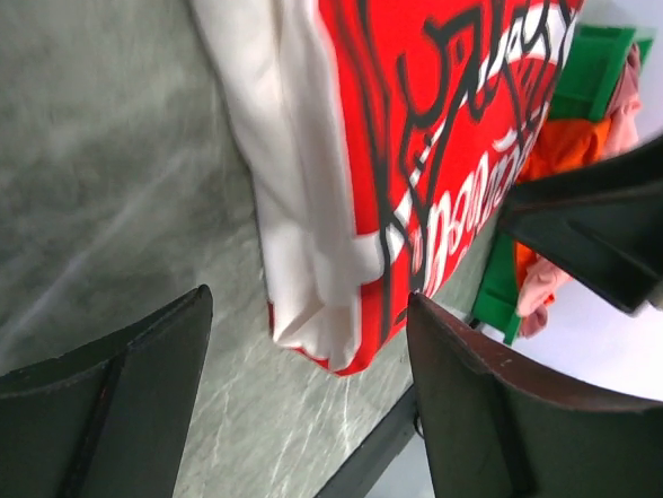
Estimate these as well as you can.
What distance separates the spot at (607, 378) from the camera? The spot at (607, 378) sits about 762 mm away.
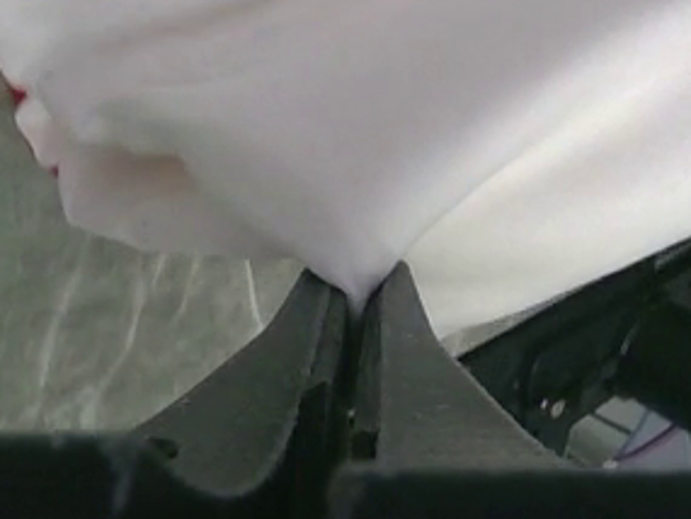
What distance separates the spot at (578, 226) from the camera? The spot at (578, 226) sits about 172 mm away.
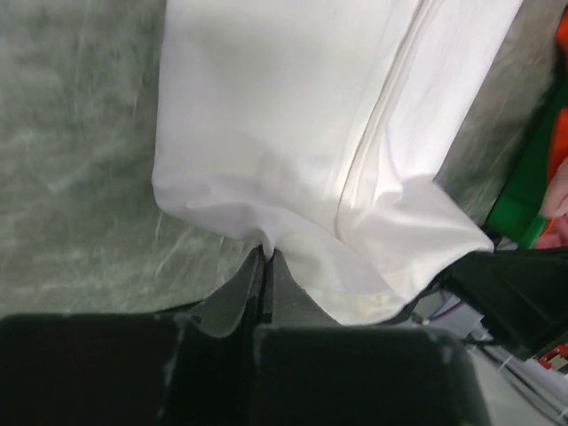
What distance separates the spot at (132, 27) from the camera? The spot at (132, 27) sits about 140 mm away.
